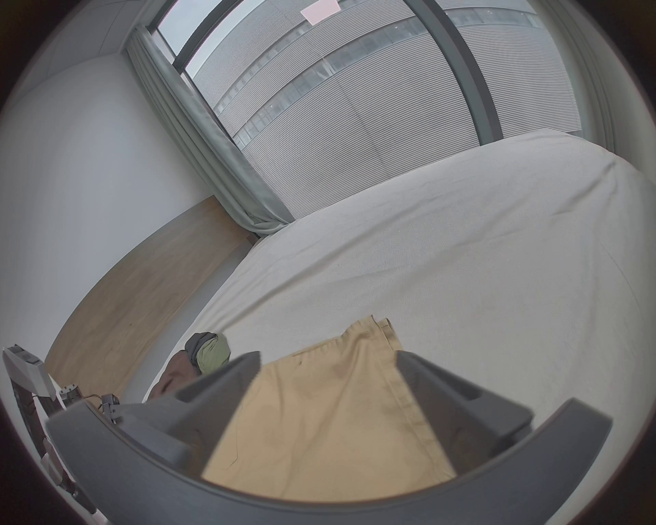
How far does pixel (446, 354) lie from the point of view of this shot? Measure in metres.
The range from the camera to pixel (446, 354) is 0.166 metres.
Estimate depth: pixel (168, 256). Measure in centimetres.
The z-distance from the camera to pixel (168, 256) is 74.4 centimetres.
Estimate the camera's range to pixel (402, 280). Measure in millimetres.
The camera sees pixel (402, 280) at a depth of 290 millimetres.
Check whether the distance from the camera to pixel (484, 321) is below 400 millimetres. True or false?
True.
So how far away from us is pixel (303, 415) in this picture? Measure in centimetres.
Along the camera's viewing axis, pixel (303, 415) is 19.2 centimetres out.
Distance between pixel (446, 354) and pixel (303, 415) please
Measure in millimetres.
A string stretched from pixel (446, 354) to pixel (303, 415) would measure 199 millimetres.
